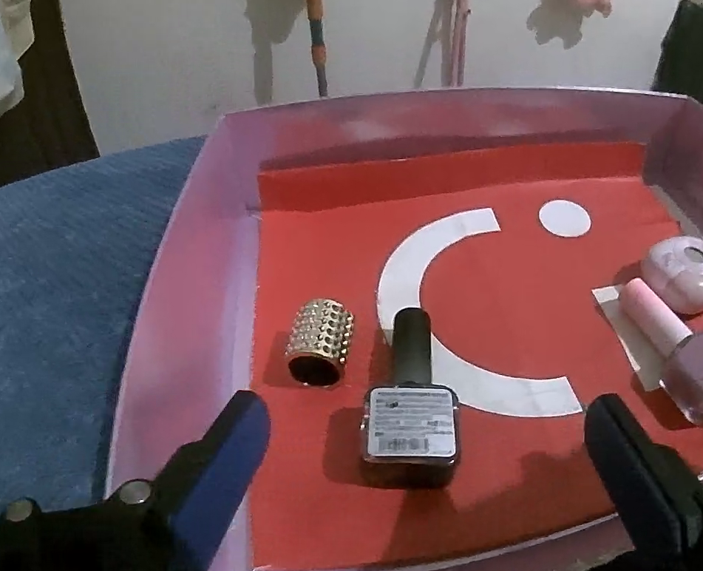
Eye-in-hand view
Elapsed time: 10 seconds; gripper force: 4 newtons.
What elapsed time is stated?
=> The stated elapsed time is 10 seconds.
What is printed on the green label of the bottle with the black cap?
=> The label is not green but whitish, and it bears small dark text and a barcode.
How far is the gold studded cylinder at pixel (321, 347) from me, looking through this camera? Answer in a sentence.
=> The distance between the camera and the gold studded cylinder at pixel (321, 347) comes out to 17.8 cm.
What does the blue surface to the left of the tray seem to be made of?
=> Woven fabric
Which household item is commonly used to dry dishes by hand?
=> A dish towel
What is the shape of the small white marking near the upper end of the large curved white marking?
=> The small white marking is a round dot.
Camera distance of the shallow pink tray at pixel (168, 285)? Answer in a sentence.
=> Looking through the camera, the shallow pink tray at pixel (168, 285) is about 15.5 cm away.
